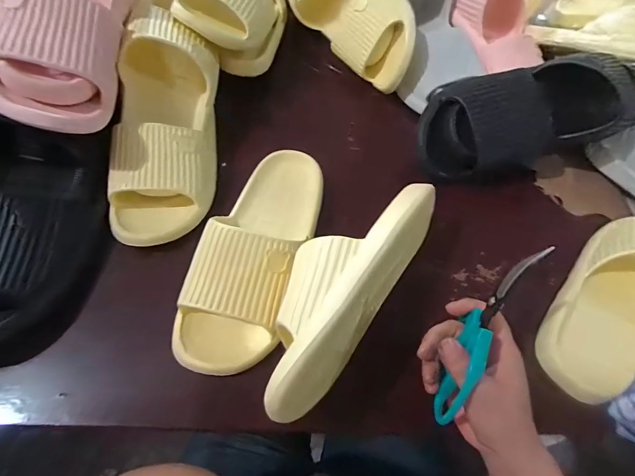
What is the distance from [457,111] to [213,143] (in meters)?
0.289

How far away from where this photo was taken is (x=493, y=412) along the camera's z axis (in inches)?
10.33

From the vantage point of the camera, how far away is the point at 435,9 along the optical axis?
0.516 meters

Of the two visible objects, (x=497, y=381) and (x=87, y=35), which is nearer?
(x=497, y=381)

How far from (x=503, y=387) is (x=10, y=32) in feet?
1.587

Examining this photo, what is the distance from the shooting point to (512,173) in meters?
0.450

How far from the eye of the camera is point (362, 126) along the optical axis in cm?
52.5

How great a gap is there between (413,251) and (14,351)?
388mm

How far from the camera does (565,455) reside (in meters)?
0.975

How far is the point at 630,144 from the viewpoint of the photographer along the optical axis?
0.439 metres

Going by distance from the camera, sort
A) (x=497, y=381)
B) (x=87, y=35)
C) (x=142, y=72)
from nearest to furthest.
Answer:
(x=497, y=381) < (x=87, y=35) < (x=142, y=72)

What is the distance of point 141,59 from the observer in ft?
1.201

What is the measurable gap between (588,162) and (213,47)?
0.506m

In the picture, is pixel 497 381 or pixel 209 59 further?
pixel 209 59

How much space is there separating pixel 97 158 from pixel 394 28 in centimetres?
39.6

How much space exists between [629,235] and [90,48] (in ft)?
1.843

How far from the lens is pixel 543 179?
45.2 centimetres

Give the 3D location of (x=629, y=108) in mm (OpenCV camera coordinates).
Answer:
(366, -152, 413)

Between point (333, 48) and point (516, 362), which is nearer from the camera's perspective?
point (516, 362)

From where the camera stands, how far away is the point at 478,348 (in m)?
0.255

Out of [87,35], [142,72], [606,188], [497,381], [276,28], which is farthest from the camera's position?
[276,28]

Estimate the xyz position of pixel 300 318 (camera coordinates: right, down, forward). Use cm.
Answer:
(-1.2, 5.6, 24.5)

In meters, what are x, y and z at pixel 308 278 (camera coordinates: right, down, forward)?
(-0.007, 0.030, 0.265)
